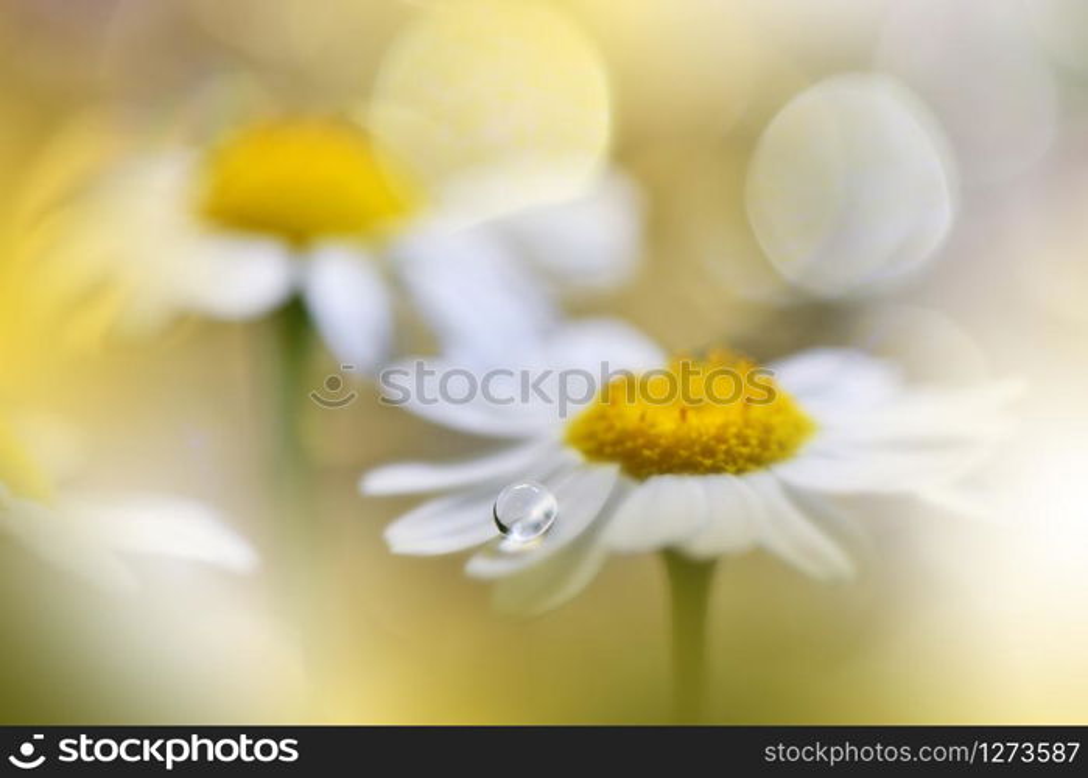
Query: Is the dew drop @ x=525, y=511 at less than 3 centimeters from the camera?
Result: No.
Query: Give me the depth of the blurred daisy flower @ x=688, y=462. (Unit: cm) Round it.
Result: 7 centimeters.
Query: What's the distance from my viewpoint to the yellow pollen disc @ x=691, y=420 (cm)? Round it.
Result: 7 centimeters.
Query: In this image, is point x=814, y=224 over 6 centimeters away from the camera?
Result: Yes.
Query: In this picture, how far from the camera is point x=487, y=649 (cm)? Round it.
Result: 7 centimeters.
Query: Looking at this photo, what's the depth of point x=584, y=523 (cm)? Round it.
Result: 7 centimeters.
